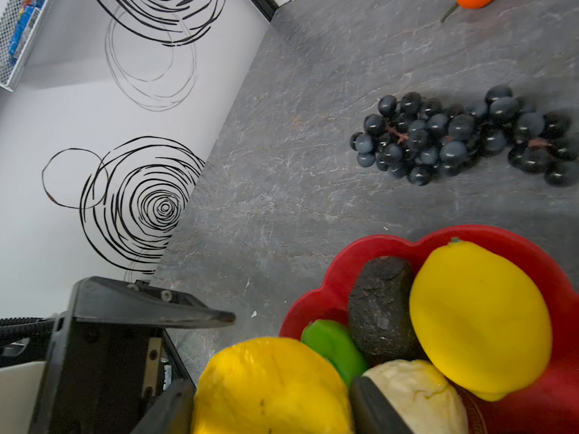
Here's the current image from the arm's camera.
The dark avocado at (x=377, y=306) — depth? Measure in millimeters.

210 mm

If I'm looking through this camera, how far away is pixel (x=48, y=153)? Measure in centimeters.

53.9 cm

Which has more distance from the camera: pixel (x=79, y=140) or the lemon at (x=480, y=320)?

pixel (x=79, y=140)

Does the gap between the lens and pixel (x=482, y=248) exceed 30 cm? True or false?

false

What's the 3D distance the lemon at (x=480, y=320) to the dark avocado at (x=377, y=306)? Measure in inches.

2.5 in

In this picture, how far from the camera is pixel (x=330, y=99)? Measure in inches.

17.4 in

